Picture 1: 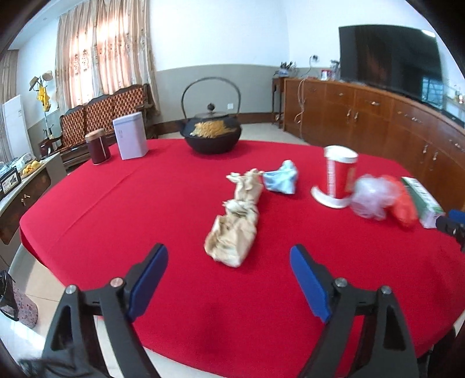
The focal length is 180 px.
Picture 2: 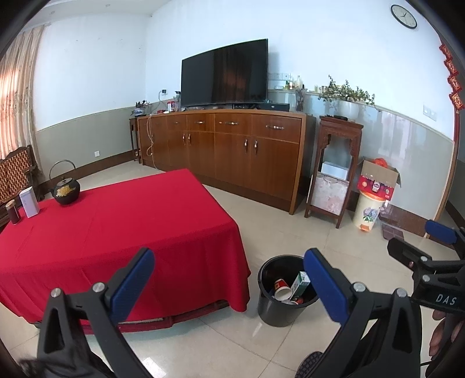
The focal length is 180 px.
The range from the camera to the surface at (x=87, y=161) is 211.1 cm.
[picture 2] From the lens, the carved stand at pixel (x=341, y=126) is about 89.6 cm away.
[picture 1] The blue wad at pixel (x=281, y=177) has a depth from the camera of 26.0 cm.
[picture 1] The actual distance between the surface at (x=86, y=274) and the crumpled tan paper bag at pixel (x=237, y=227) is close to 19.9 cm.
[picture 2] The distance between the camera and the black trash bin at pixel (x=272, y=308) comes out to 49.5 cm.
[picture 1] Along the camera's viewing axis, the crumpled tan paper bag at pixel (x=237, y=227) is 17.7 cm out.
